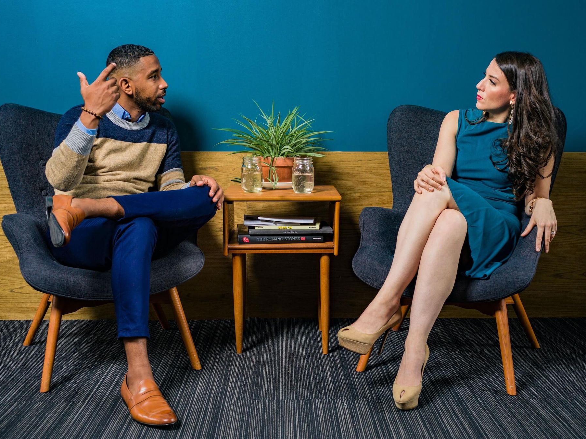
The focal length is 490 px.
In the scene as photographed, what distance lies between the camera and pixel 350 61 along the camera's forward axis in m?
2.18

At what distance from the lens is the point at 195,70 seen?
2.16 metres

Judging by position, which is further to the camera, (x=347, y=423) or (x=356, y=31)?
(x=356, y=31)

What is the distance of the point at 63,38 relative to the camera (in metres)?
2.11

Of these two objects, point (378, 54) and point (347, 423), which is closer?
point (347, 423)

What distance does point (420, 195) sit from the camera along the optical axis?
1634mm

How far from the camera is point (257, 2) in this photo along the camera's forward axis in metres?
2.12

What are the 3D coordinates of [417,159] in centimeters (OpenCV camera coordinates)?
(51, -25, 202)

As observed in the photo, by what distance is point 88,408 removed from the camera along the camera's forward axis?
1.53 meters

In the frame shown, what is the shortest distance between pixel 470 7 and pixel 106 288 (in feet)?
6.19

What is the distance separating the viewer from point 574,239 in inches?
91.1

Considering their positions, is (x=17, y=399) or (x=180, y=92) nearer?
(x=17, y=399)

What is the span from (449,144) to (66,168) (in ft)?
4.54

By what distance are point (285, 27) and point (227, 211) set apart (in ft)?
2.86

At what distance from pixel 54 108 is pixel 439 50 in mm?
1728

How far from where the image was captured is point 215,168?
2.25 metres

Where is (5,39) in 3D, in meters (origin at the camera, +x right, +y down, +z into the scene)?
(-1.25, -0.78, 2.10)

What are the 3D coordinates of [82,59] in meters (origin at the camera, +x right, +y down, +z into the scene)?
(-0.92, -0.70, 2.12)

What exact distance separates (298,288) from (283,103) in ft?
2.83

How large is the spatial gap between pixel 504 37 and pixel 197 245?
1.61m

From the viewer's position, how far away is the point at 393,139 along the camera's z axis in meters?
2.04
